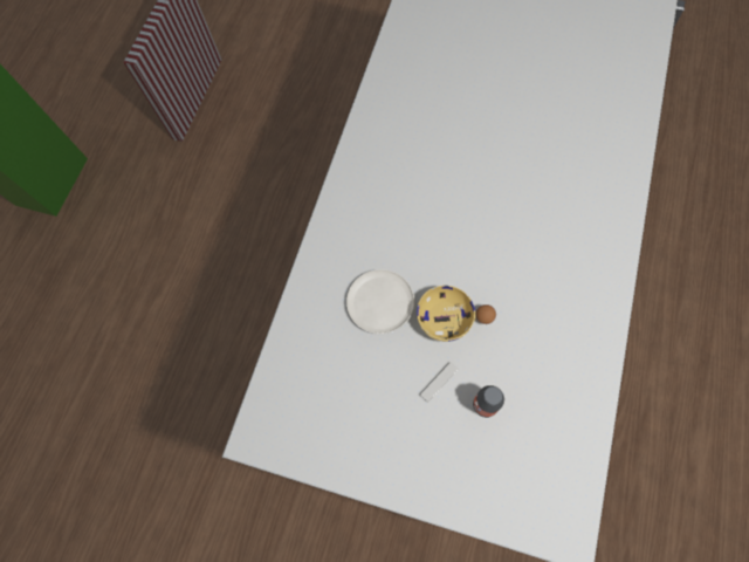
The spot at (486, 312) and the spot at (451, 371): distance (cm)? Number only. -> 13.3
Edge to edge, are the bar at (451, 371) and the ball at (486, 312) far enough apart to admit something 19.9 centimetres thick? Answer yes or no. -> no
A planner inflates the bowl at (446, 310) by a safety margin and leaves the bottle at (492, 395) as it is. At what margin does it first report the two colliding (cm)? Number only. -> 10.3
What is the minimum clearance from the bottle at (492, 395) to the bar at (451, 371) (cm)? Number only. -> 5.7
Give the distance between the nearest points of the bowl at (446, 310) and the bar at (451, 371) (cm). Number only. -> 3.9
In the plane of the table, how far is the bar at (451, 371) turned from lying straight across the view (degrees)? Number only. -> 46
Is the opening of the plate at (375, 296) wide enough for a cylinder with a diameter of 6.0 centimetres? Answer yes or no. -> yes
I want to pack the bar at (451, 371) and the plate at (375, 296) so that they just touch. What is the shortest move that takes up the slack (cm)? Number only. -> 11.6
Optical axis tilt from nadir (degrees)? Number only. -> 21
